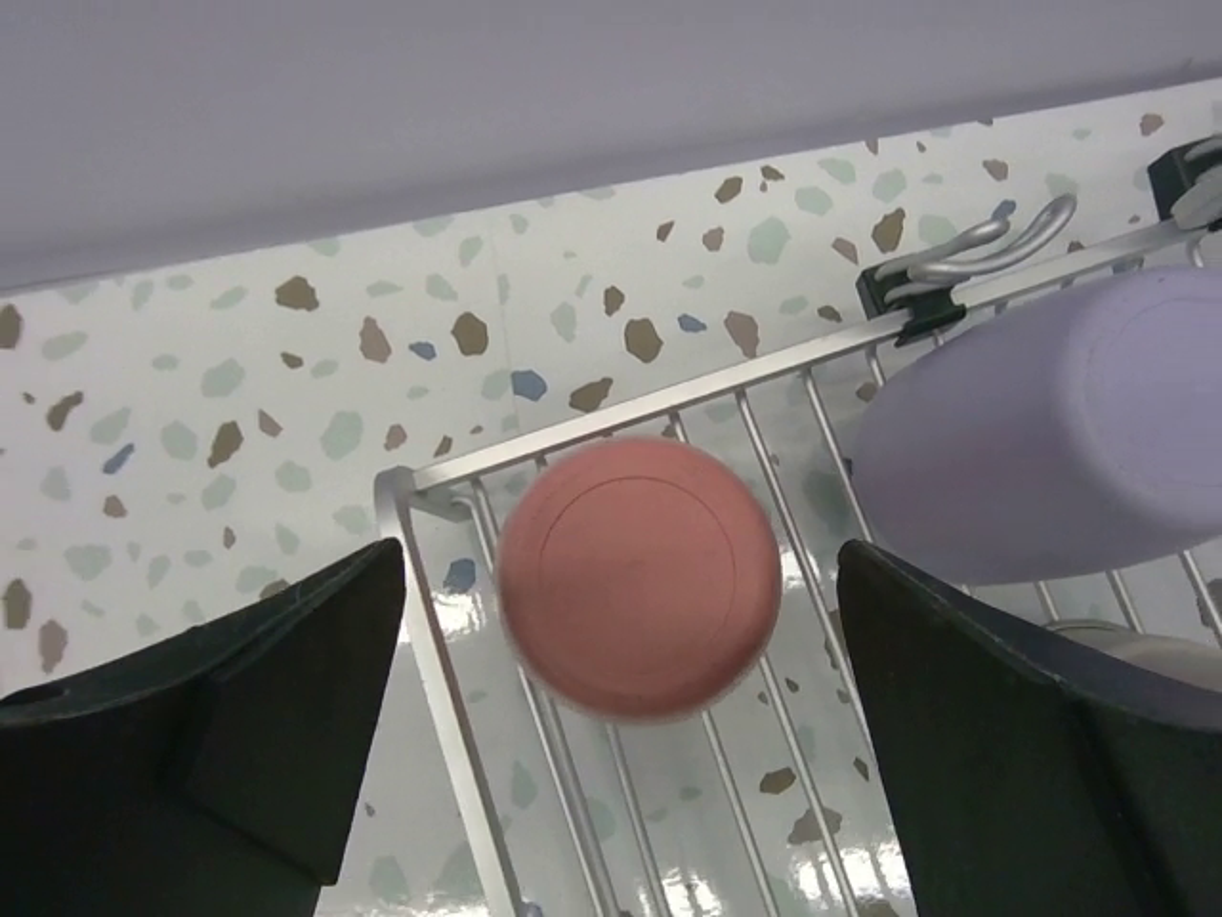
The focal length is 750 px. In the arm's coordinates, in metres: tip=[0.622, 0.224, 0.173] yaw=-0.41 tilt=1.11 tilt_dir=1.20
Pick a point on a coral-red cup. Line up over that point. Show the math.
Coral-red cup: at (638, 574)
Spot straight below the gripper: (619, 560)
Offset right in the image ~ 0.005 m
Offset up in the image ~ -0.003 m
Image right, in the arm's axes = (cos(yaw), sin(yaw)) = (cos(-0.41), sin(-0.41)) = (0.917, -0.399)
Image up, in the arm's axes = (-sin(yaw), cos(yaw)) = (0.399, 0.917)
Move = offset right * image right + offset up * image up = 0.005 * (0.917, -0.399) + (-0.003) * (0.399, 0.917) = (0.003, -0.005) m
New position = tip + move = (0.622, 0.224) + (0.003, -0.005) = (0.625, 0.219) m
Distance to move = sqrt(0.003**2 + (-0.005)**2) = 0.006 m
Lined up before moving (within 0.02 m)? 0.006 < 0.02, so yes
